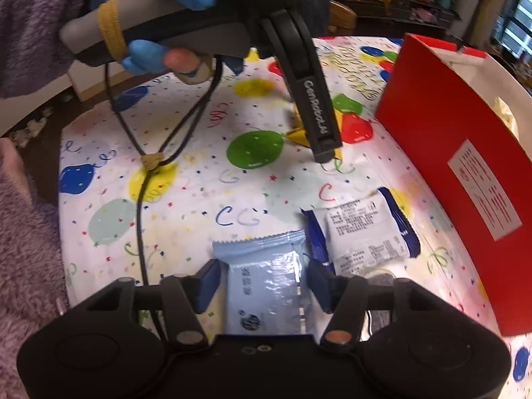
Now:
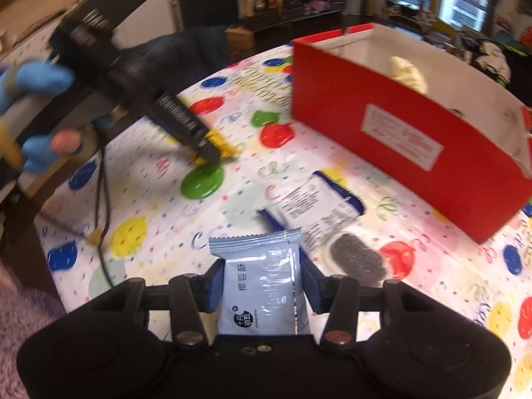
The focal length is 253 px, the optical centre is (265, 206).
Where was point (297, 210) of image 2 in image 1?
[346, 226]
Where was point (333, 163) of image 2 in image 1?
[402, 185]
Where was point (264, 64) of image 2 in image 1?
[361, 49]
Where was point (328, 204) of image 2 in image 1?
[382, 232]
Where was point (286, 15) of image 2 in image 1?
[392, 12]
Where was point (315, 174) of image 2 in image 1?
[380, 190]
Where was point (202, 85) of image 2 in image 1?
hidden
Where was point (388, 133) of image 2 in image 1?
[473, 180]
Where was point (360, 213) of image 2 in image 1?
[411, 255]
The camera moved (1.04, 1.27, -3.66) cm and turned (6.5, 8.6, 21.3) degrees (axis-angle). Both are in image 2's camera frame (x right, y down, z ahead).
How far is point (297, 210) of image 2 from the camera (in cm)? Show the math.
Match in image 1: (346, 226)
Lens distortion: small
With the camera's turn undone = (346, 226) rotated by (-6.5, -8.6, -21.3) degrees = (314, 230)
Disparity in y = 230 - 210 = 20 px
Pixels from centre = 230 - 206 = 24 px
Depth = (focal length · move down - pixels from centre · move ahead) / disparity = (253 · 1.27 - 24 · (-3.66)) / 20 = (321.31 - (-87.84)) / 20 = 409.15 / 20 = 20.5 cm
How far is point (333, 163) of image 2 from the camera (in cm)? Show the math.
Match in image 1: (402, 185)
Lens distortion: too large to triangulate
Estimated depth ≈ 26.3 cm
